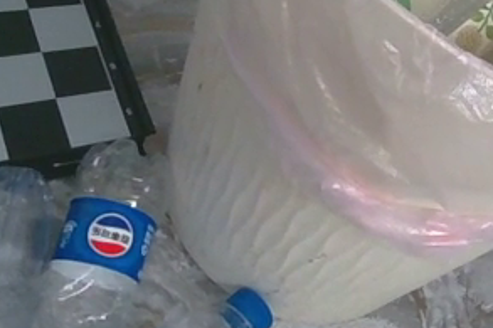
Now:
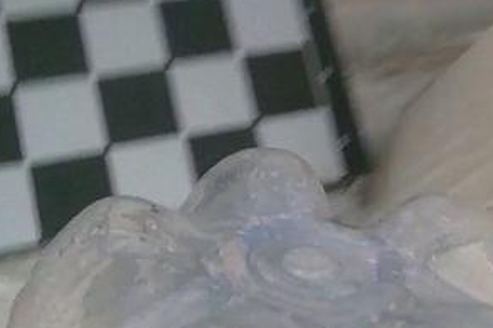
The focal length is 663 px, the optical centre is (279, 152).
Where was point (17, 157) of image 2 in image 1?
out of view
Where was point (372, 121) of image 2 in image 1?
[161, 114]
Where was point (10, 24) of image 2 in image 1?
out of view
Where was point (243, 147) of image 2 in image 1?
[44, 117]
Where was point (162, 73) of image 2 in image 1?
out of view
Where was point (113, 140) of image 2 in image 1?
out of view
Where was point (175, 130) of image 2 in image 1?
out of view
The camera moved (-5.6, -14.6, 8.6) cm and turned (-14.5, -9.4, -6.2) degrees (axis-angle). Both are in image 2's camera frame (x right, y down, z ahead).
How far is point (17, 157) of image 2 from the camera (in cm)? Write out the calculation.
Match in image 1: out of view, so can't triangulate
Depth by eye ~ 32.8 cm
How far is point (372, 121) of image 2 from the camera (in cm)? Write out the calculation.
Match in image 1: (161, 114)
Lens distortion: small
Without the rotation = (161, 114) rotated by (14.5, 9.4, 6.2) degrees = (283, -66)
Shift in y = -66 - 121 = -187 px
Pixels from centre = -66 - 152 = -218 px
Depth = (focal length * move down - pixels from centre * move ahead) / shift = (663 * (-14.6) - (-218) * 8.6) / (-187) = (-9679.8 - (-1874.8)) / (-187) = -7805 / (-187) = 41.7 cm
